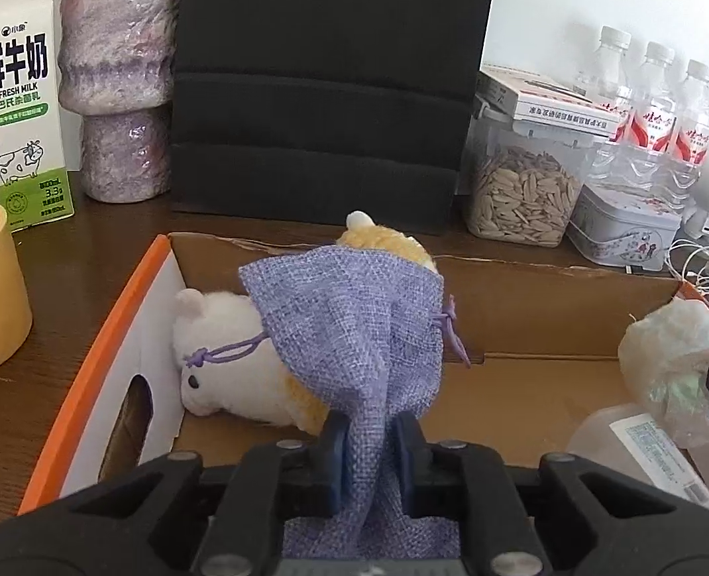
(1) From where this photo was taken, how far away is pixel (250, 339)?
A: 11.1 cm B: 5.6 cm C: 2.8 cm D: 21.9 cm
Solution: D
(2) Is pixel (189, 407) more in the foreground than pixel (558, 73)?
A: No B: Yes
Solution: B
(3) Give me the depth of pixel (694, 221).
A: 28.3 cm B: 94.3 cm C: 51.7 cm
Solution: C
(4) depth from camera for pixel (385, 398)
A: 14.2 cm B: 30.4 cm
Solution: A
(5) Find the distance between pixel (584, 146) and the camera.
A: 79.5 cm B: 38.6 cm
Solution: B
(6) Tell me the distance between the camera and pixel (148, 173).
A: 13.9 cm B: 7.8 cm C: 43.6 cm D: 24.6 cm
Solution: C
(7) In three-dimensional space, how far apart are pixel (148, 173) and pixel (385, 398)?
A: 56.8 cm B: 123.4 cm C: 83.7 cm D: 38.5 cm
Solution: D
(8) distance from pixel (189, 407) to pixel (694, 221)?
A: 95.7 cm B: 38.0 cm C: 60.3 cm
Solution: C
